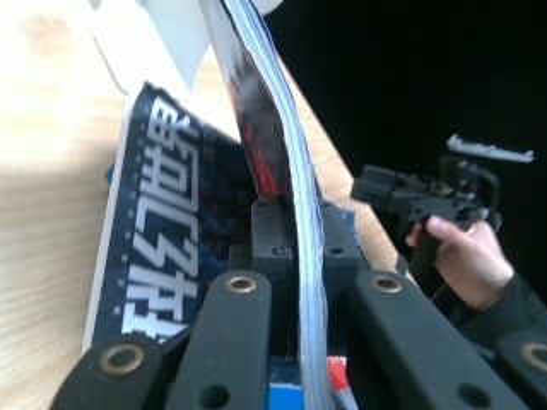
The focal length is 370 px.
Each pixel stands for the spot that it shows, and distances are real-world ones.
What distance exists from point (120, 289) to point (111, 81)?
21.7cm

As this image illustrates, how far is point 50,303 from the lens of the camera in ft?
0.64

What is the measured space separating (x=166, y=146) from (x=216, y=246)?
73mm

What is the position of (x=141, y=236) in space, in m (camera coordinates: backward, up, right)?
(-0.187, -0.016, -0.068)

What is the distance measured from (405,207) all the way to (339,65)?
1.09 meters

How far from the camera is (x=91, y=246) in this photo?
227mm

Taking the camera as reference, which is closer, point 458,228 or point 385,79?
point 458,228

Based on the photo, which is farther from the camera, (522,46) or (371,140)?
(371,140)

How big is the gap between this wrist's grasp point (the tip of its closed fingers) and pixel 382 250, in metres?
0.47

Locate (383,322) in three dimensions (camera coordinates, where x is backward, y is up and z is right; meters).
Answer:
(-0.063, -0.020, 0.018)

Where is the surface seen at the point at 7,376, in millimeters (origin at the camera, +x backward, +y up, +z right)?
(-166, -81, -125)

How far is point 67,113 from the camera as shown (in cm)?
26.2

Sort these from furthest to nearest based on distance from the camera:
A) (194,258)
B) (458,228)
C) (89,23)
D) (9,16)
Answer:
(458,228) > (89,23) > (9,16) > (194,258)

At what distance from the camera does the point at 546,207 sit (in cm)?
108.5

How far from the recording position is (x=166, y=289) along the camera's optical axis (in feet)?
0.60

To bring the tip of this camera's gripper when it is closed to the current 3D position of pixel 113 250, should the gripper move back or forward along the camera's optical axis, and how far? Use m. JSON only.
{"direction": "forward", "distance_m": 0.059}

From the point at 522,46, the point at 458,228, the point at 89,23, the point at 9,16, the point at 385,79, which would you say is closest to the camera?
the point at 9,16

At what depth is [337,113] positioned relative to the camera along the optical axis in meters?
1.38

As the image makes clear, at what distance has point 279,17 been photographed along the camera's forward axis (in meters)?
1.47

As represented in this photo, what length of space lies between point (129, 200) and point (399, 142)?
3.950ft

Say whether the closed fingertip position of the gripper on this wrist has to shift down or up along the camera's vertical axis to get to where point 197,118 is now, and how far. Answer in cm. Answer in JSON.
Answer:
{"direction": "up", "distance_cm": 7.2}

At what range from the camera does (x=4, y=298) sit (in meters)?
0.18

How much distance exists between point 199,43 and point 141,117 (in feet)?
0.57

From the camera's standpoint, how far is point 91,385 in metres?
0.05

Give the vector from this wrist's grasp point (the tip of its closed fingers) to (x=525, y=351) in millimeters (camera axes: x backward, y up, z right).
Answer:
(55, -15, 36)

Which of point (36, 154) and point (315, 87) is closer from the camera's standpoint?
point (36, 154)

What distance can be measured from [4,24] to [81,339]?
23.3cm
